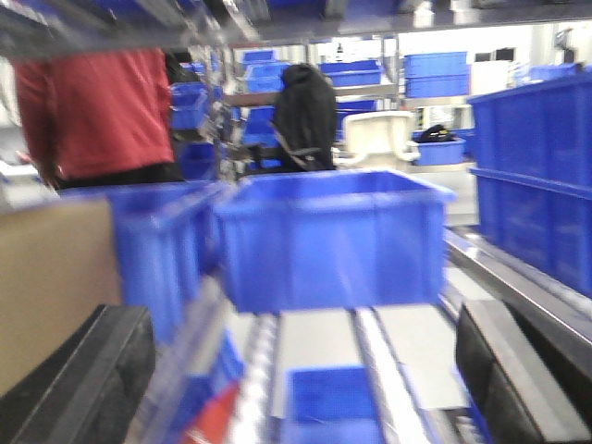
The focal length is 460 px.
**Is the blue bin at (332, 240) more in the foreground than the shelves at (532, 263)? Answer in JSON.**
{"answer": true}

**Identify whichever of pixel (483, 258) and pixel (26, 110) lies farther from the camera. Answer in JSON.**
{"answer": "pixel (26, 110)"}

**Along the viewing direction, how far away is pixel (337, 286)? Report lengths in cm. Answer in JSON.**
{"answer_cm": 67.7}

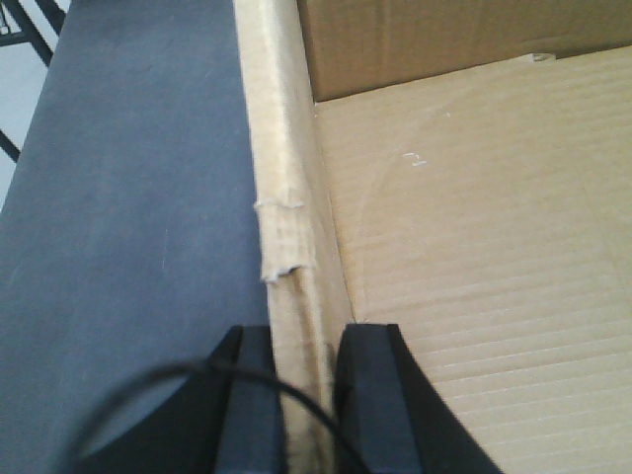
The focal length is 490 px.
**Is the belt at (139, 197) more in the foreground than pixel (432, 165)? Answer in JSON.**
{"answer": false}

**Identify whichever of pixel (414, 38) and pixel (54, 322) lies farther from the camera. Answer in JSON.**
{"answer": "pixel (54, 322)"}

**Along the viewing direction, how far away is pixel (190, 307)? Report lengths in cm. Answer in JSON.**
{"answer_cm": 49.8}

